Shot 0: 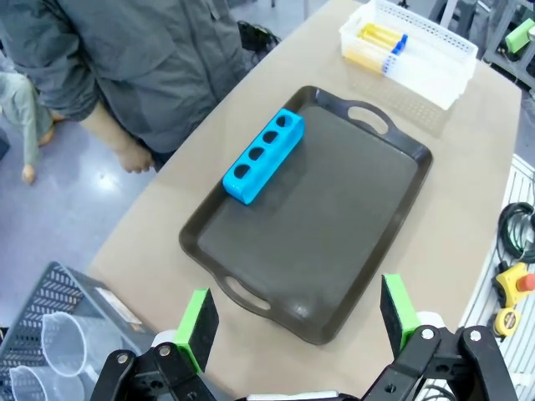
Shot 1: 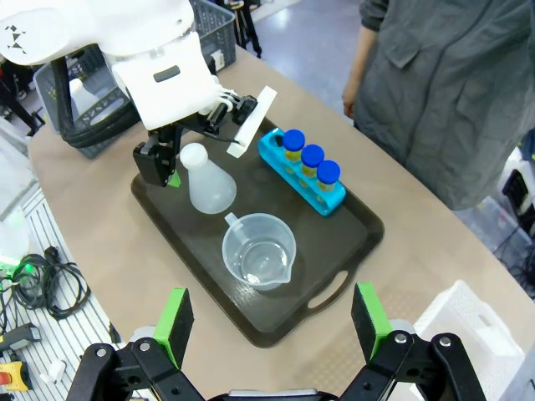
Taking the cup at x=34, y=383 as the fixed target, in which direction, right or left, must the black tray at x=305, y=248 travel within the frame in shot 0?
left

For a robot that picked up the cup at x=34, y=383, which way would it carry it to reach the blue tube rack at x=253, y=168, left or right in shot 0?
right

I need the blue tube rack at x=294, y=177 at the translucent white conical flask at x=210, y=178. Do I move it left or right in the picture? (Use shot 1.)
left

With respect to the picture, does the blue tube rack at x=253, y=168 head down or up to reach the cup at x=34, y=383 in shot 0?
down

